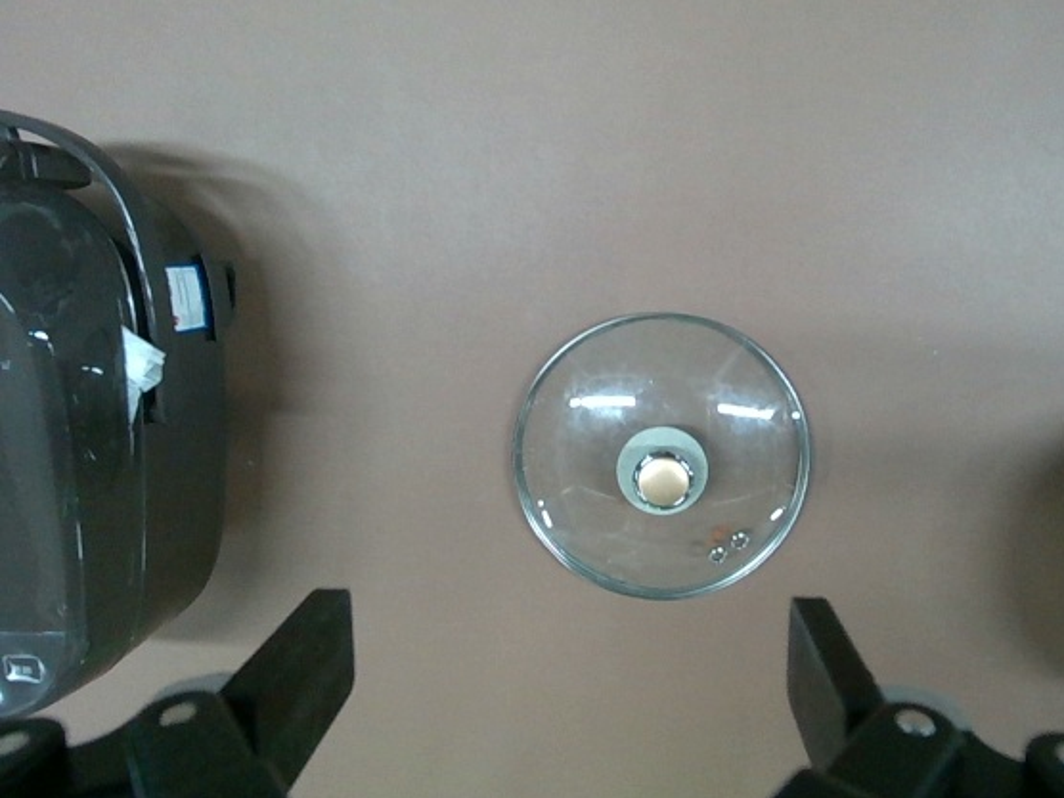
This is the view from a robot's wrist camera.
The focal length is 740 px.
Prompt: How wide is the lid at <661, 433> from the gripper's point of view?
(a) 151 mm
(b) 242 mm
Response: (b) 242 mm

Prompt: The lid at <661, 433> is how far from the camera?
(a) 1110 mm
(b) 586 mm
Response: (b) 586 mm

